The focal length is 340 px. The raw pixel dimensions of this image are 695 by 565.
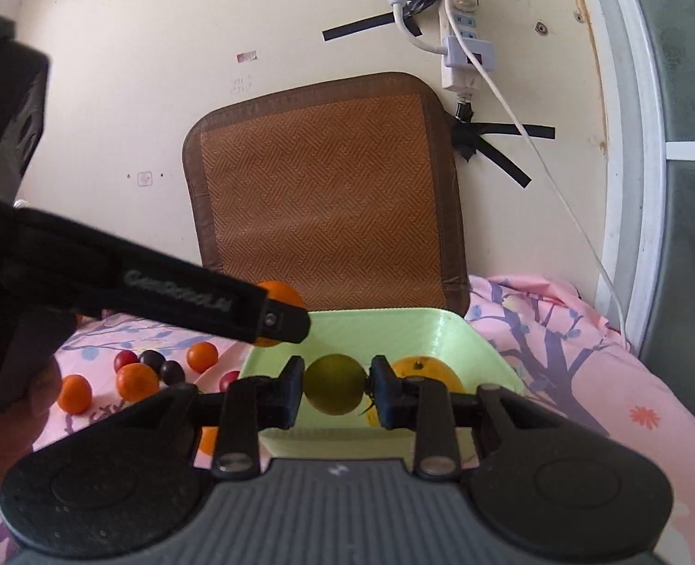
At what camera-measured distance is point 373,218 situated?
1.465ft

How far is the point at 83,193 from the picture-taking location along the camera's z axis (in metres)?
0.508

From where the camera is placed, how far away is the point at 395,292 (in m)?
0.462

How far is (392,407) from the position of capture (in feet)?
0.313

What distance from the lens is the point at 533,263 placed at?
0.462m

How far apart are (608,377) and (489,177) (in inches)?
12.04

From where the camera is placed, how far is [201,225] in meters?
0.492

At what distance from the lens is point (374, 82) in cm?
40.4

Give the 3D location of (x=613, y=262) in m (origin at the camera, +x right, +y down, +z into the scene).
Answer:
(0.408, -0.030, 0.412)

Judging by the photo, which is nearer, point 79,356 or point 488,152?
point 79,356

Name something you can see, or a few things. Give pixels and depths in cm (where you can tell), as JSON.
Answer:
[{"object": "round green fruit", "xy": [335, 390], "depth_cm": 13.0}, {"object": "yellow-orange fruit", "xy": [429, 372]}, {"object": "green bowl", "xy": [436, 333], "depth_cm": 30.4}, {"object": "tangerine", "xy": [282, 293]}]

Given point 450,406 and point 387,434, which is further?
point 387,434

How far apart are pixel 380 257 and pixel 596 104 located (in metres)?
0.431

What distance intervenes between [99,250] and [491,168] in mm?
475

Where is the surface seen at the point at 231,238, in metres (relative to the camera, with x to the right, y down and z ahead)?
(-0.170, -0.065, 0.486)

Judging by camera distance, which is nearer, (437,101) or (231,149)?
(437,101)

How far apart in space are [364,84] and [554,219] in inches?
13.06

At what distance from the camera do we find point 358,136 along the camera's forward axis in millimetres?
423
